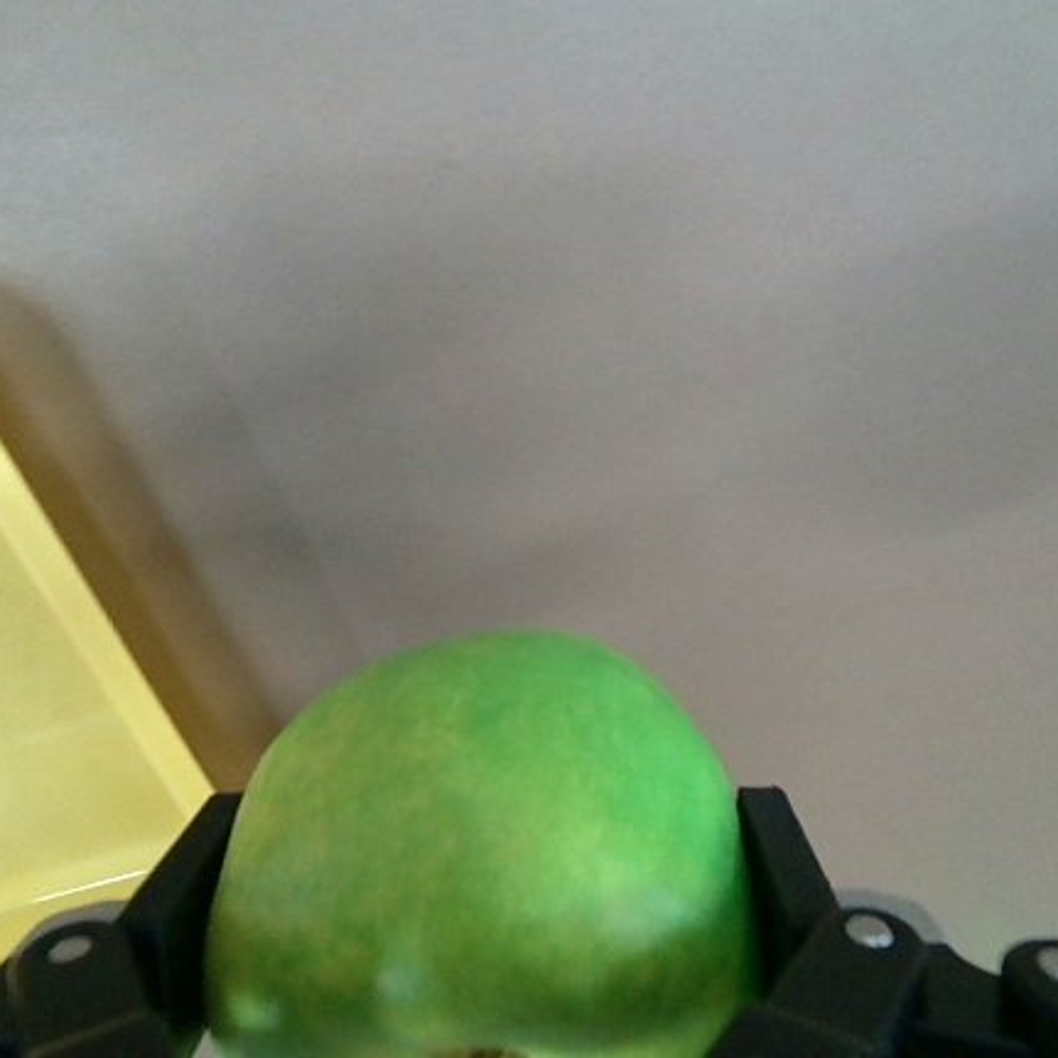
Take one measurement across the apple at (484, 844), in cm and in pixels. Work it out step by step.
True size ≈ 7.0 cm
Edges: (229, 844), (740, 844)
Apparent size = 740 - 229 = 511 px
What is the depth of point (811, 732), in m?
0.355
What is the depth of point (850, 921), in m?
0.110
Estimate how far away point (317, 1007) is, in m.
0.111
